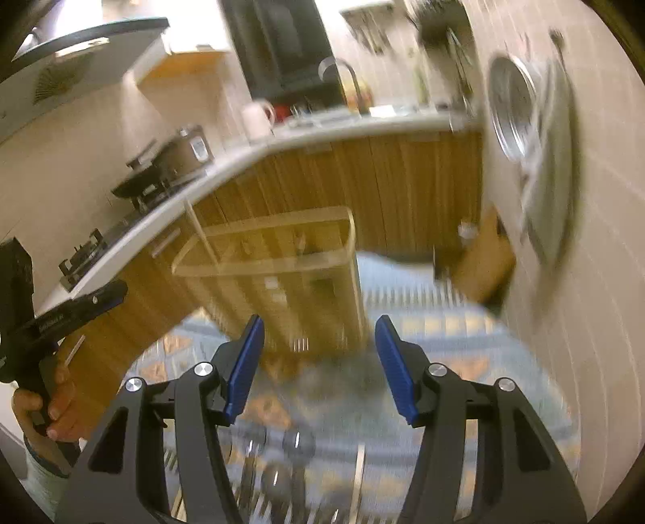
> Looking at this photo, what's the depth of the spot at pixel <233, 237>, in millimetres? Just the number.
273
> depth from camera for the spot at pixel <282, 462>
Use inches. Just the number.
7.5
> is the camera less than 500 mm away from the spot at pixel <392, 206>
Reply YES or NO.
NO
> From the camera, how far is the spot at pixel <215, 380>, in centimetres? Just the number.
6.7
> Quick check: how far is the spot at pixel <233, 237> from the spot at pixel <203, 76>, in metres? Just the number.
1.744
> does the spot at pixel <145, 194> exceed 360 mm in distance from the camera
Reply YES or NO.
YES
